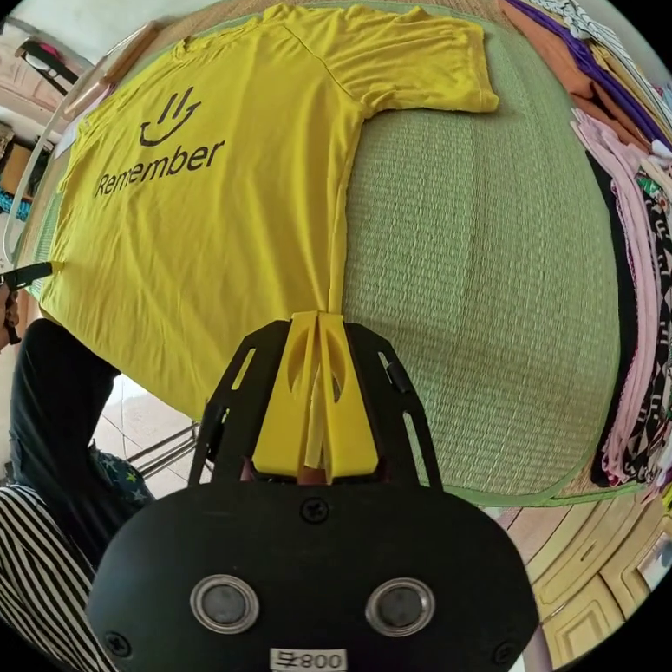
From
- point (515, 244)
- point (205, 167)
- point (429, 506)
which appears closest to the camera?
point (429, 506)

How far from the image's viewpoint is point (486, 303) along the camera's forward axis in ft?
0.671

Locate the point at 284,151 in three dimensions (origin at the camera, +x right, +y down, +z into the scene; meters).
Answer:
(-0.056, -0.213, 0.227)

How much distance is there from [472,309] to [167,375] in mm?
336

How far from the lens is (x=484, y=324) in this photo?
0.670 ft

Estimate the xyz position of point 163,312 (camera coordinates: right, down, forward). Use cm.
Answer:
(-20.5, -2.6, 24.3)

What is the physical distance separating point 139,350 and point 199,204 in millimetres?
206

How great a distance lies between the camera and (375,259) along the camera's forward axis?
0.724ft

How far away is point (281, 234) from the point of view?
0.226m

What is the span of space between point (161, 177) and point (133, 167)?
11.5 centimetres

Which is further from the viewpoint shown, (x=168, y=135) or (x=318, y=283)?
(x=168, y=135)

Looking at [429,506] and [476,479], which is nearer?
[429,506]

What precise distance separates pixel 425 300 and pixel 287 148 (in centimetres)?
22.9

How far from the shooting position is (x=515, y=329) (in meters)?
0.200

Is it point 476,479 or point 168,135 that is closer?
point 476,479

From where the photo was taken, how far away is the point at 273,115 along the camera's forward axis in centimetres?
23.0

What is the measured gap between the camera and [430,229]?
0.694ft

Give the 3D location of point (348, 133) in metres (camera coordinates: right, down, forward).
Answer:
(0.018, -0.220, 0.209)

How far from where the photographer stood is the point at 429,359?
21.1 cm

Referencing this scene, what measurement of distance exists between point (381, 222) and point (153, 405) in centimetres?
132.7

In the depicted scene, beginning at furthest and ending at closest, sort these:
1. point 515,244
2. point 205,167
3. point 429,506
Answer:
point 205,167, point 515,244, point 429,506

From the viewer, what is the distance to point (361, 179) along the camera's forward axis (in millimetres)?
221

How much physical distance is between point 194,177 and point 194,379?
0.265 m
